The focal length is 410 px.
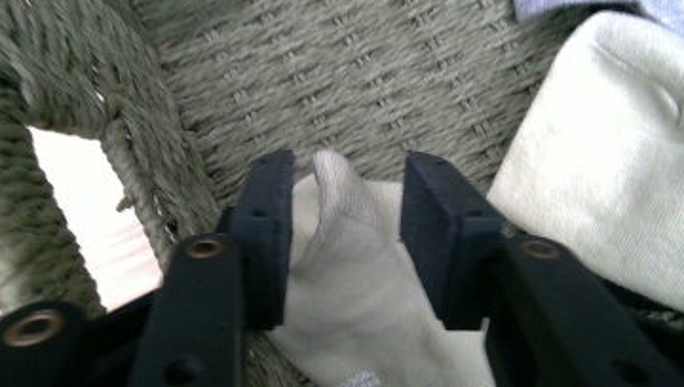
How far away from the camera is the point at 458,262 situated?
81 millimetres

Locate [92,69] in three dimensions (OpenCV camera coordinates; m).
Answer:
(-0.070, -0.035, 0.111)

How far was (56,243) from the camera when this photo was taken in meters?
0.072

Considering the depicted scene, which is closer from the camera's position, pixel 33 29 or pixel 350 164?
pixel 33 29

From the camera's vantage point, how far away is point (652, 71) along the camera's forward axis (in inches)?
5.06

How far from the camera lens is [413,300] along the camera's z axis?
16.1cm

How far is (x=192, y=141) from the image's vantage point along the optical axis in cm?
16.6

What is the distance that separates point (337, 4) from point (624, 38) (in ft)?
0.337

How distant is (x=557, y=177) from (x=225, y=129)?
12.8 cm

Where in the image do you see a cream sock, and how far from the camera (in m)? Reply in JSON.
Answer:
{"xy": [346, 291], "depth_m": 0.160}

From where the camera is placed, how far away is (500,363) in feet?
0.242

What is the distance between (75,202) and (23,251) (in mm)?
140

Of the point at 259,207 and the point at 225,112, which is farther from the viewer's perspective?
the point at 225,112

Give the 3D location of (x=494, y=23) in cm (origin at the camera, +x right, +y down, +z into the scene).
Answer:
(6.1, -6.8, 16.7)

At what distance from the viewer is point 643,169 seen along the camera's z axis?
0.131m

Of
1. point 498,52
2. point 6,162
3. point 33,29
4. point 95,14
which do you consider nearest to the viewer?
point 6,162

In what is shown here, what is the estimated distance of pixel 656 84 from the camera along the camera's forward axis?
128mm

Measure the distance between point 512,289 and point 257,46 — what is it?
0.144 meters
